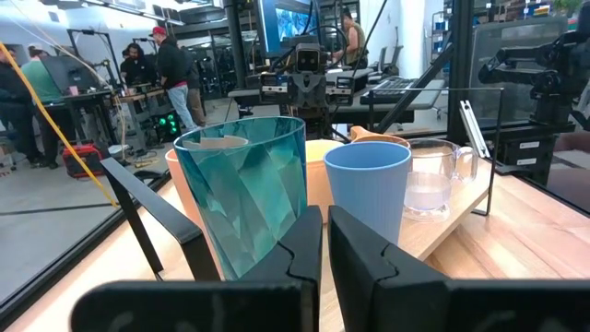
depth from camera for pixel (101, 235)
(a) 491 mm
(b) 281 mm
a
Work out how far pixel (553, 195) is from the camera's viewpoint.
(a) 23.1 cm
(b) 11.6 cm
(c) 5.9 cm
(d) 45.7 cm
d
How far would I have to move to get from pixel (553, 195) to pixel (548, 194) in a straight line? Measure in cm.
0.8 cm
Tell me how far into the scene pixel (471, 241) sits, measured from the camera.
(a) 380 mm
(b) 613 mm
a
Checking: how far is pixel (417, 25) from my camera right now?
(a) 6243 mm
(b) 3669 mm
b
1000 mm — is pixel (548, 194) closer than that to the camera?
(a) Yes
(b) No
a
